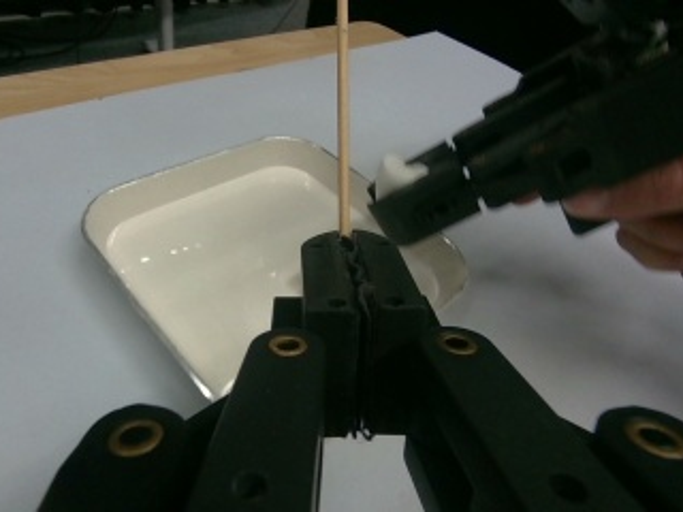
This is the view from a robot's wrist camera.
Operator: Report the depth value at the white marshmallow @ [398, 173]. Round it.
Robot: 0.19 m
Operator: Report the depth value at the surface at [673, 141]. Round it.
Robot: 0.15 m
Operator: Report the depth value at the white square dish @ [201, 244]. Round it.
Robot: 0.23 m
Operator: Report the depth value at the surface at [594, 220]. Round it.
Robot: 0.19 m
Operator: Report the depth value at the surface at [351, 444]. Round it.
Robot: 0.18 m
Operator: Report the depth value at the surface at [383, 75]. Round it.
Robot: 0.43 m
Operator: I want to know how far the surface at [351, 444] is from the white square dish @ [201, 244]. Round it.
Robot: 0.12 m
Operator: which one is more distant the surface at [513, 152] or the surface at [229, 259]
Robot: The surface at [229, 259]
